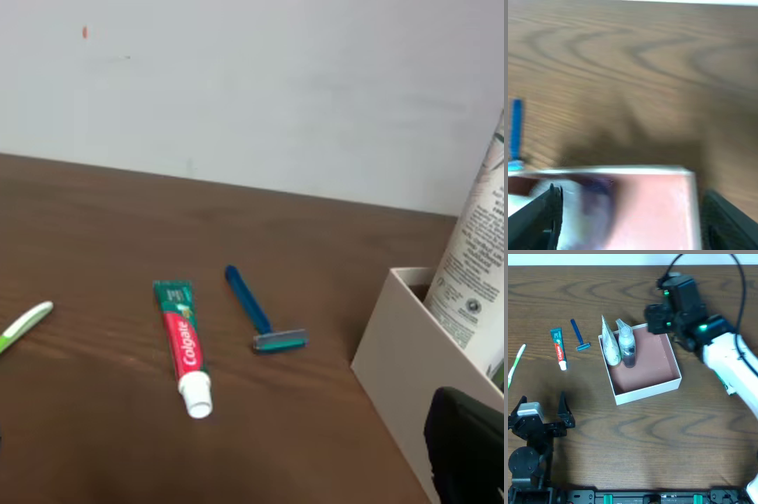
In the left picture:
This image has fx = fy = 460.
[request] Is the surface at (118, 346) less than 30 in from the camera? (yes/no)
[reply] Yes
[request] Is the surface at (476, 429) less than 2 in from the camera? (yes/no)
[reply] No
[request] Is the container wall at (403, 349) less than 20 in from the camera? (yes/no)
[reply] Yes
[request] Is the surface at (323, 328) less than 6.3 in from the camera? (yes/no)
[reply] No
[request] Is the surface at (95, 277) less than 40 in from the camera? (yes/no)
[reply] Yes
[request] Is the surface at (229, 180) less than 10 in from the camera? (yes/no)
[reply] No
